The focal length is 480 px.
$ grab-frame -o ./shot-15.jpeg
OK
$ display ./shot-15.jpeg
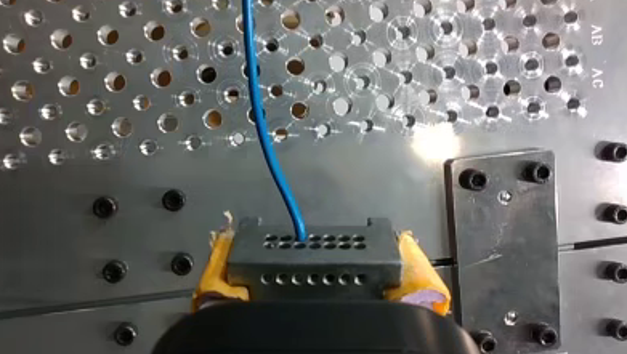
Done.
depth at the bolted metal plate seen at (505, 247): 235 millimeters
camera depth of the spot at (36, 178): 216 millimeters
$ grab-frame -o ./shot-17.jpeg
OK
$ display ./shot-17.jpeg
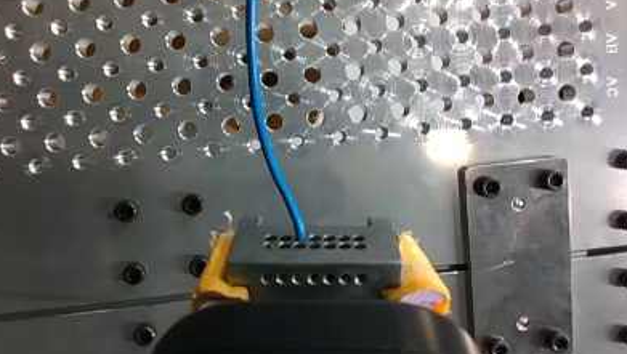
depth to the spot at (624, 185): 242 millimeters
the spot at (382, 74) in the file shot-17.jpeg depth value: 227 millimeters
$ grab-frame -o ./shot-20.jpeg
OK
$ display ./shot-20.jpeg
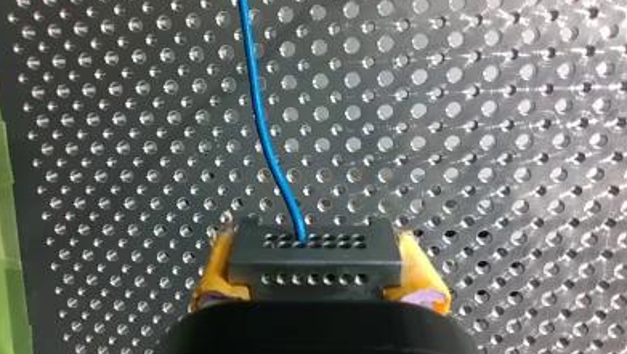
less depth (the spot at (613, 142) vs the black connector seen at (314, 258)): the black connector seen at (314, 258)
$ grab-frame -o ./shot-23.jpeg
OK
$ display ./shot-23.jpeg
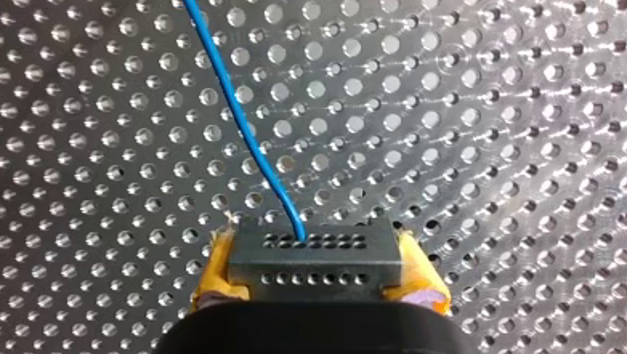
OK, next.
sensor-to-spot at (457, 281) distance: 277 millimeters
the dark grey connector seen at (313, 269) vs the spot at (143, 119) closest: the dark grey connector seen at (313, 269)
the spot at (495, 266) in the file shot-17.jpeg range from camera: 237 millimeters
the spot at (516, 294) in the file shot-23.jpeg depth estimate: 275 millimeters
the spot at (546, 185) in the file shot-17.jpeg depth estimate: 231 millimeters
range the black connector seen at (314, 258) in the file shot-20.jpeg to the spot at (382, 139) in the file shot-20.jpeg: 195 millimeters
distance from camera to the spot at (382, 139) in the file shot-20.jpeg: 306 millimeters
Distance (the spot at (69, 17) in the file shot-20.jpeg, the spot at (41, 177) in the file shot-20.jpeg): 117 millimeters
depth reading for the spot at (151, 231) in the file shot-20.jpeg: 347 millimeters
